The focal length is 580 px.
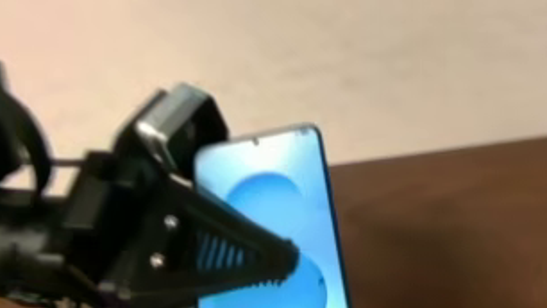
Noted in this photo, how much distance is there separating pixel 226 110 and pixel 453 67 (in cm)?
29.0

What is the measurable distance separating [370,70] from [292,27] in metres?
0.101

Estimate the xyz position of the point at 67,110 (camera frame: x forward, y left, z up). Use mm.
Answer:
(836, 275, 57)

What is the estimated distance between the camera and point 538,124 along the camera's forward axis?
653 millimetres

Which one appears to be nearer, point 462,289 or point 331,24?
point 462,289

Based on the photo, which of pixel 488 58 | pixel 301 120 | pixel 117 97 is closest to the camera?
pixel 488 58

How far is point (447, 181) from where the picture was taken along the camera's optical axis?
65.5 cm

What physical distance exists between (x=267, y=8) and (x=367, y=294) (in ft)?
1.088

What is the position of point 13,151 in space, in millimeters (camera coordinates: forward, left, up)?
(314, 130, 1)

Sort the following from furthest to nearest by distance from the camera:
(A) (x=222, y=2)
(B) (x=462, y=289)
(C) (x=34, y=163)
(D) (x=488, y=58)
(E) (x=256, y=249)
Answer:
(A) (x=222, y=2)
(D) (x=488, y=58)
(B) (x=462, y=289)
(C) (x=34, y=163)
(E) (x=256, y=249)

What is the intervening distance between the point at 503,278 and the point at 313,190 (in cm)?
30.3

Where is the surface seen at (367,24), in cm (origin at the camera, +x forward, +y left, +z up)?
(64.2, -10.5, 14.2)

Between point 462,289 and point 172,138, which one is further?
point 462,289

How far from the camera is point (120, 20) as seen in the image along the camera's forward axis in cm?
72.8

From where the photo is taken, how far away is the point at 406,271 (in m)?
0.567

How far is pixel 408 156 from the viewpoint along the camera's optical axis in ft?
2.372

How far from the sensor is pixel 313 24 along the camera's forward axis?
0.660 metres

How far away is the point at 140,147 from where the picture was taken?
32.5 cm

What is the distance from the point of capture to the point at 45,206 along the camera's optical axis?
296 millimetres

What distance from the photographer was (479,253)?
0.550 m

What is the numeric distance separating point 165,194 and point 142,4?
1.579ft

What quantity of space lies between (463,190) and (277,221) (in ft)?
1.314

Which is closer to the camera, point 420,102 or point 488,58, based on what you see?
point 488,58
